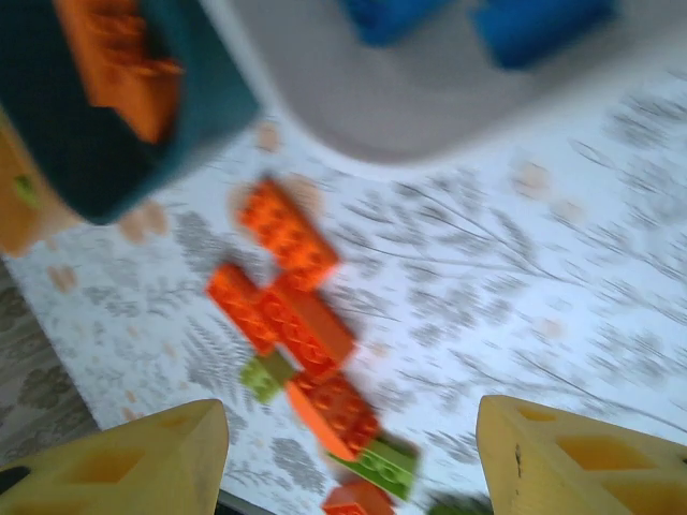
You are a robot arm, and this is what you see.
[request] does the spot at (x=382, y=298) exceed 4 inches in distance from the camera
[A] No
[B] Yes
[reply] B
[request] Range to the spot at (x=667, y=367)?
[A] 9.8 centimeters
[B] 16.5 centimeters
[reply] B
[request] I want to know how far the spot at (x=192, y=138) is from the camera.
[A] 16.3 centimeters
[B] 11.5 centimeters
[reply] A
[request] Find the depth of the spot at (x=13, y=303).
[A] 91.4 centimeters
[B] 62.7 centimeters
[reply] B
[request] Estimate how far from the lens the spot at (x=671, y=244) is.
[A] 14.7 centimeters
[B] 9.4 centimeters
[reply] A
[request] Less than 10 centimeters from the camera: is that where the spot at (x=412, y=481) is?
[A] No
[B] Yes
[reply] A
